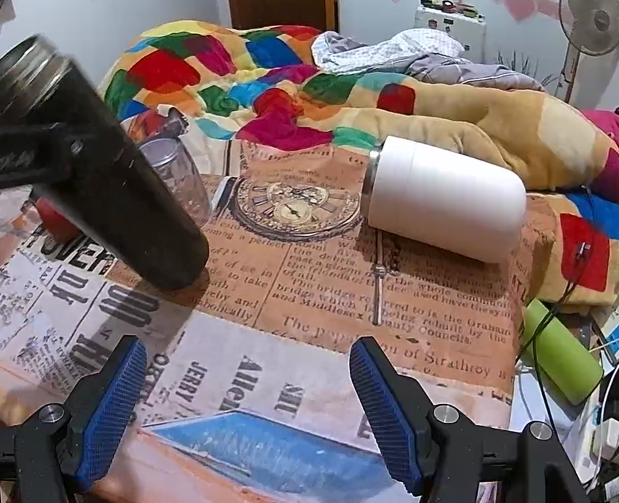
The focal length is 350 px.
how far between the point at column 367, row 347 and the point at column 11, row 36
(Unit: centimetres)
159.9

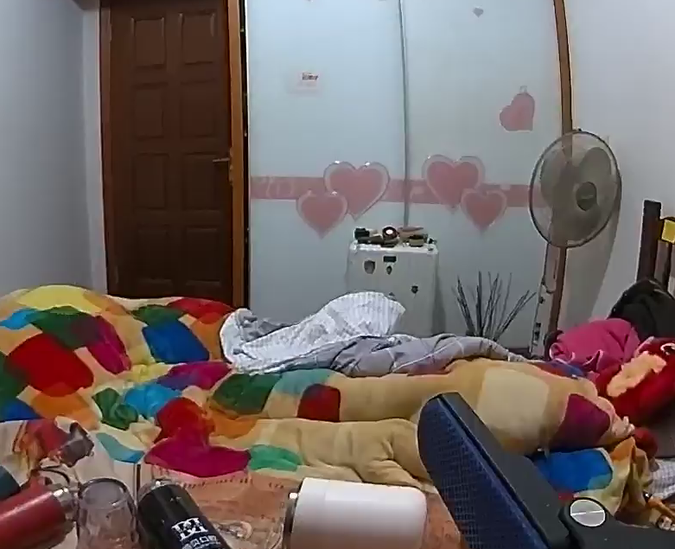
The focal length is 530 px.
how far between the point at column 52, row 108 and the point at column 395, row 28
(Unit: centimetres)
178.1

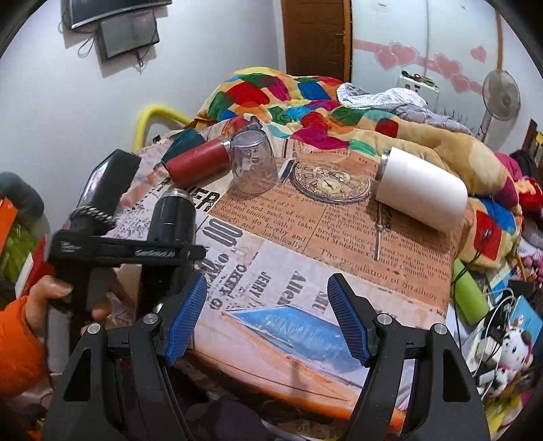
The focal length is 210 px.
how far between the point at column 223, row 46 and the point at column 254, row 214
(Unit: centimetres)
195.6

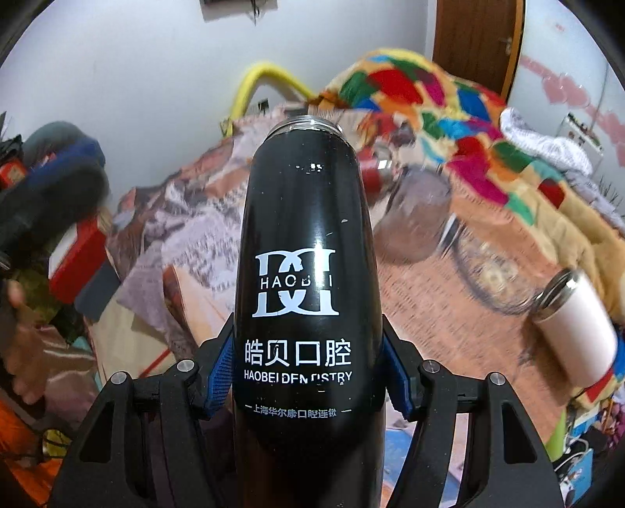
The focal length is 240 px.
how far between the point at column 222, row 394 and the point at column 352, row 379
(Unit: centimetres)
4.7

